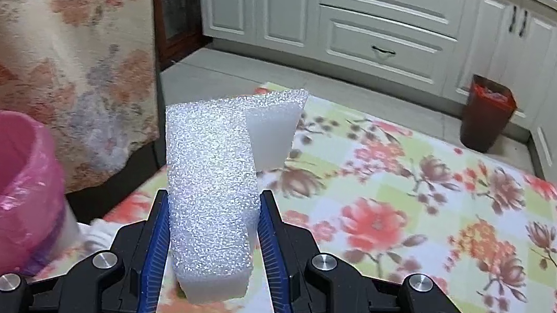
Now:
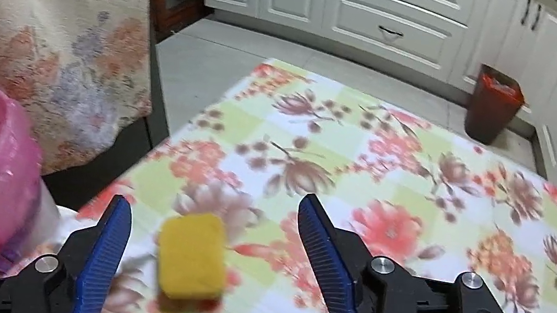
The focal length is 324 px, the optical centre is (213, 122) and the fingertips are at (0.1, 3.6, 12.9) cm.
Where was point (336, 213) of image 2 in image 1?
[326, 211]
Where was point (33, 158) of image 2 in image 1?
[59, 174]
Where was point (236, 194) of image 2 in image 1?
[239, 199]
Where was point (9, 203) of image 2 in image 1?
[41, 210]
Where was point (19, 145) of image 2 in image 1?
[49, 160]
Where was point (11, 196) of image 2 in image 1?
[43, 205]
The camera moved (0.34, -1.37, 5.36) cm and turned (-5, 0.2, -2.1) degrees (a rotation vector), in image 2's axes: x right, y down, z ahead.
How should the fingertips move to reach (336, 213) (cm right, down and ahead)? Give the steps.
In image 1: (326, 211)
Lens distortion: noticeable, but triangulation still works here
With the camera's turn undone = (326, 211) rotated by (5, -0.2, 2.1) degrees = (320, 185)
Disparity in y = 185 - 213 = -28 px
Pixels from centre = 185 - 122 = 63 px
Depth = (focal length * move down - pixels from centre * move ahead) / disparity = (324 * (-1.37) - 63 * 5.36) / (-28) = (-443.88 - 337.68) / (-28) = -781.56 / (-28) = 27.9 cm
Right of the camera: about 11.4 cm
Down from the camera: about 8.6 cm
Offset = (right, down, depth) - fingertips = (11.4, 8.6, 27.9) - (0.1, 3.6, 12.9) = (11.3, 5.0, 15.0) cm
Would closing now pinch that exact spot? no
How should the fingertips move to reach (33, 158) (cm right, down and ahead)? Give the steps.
In image 1: (59, 174)
Lens distortion: too large to triangulate
Depth by eye: about 30.4 cm
Right of the camera: about -19.1 cm
Down from the camera: about 3.8 cm
Offset = (right, down, depth) - fingertips = (-19.1, 3.8, 30.4) - (0.1, 3.6, 12.9) = (-19.2, 0.2, 17.5) cm
Would closing now pinch that exact spot? no
